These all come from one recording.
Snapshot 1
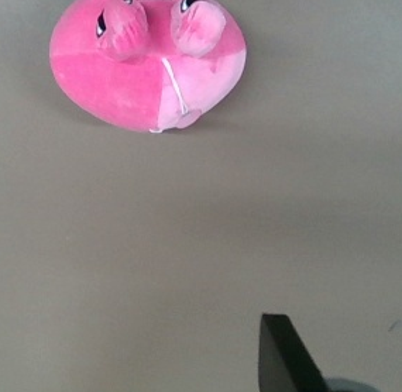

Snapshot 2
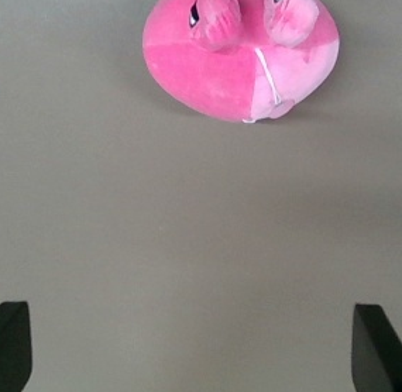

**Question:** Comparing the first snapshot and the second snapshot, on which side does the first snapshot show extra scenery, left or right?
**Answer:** right

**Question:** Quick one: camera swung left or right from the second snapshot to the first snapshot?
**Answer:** right

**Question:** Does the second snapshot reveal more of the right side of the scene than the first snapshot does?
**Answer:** no

